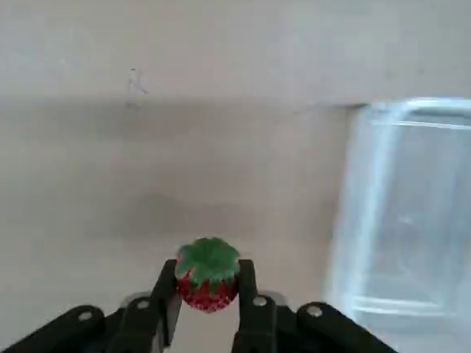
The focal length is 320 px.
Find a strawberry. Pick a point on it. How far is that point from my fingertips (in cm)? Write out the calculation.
Where the fingertips would meet: at (211, 273), depth ≈ 15.6 cm
Strawberry: at (206, 270), depth ≈ 13.8 cm
Forward = object depth − fingertip depth = 13.8 − 15.6 = -1.8 cm
Right of the fingertips ≈ -0.1 cm
Down from the fingertips ≈ -0.7 cm
Straight-line distance = √(forward² + right² + down²) = √((-1.8)² + (-0.1)² + (-0.7)²) = 1.9 cm
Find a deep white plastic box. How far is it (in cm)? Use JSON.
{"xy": [409, 277], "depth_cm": 27.7}
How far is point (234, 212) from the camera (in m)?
0.269
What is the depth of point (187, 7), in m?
0.231
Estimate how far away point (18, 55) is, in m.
0.244
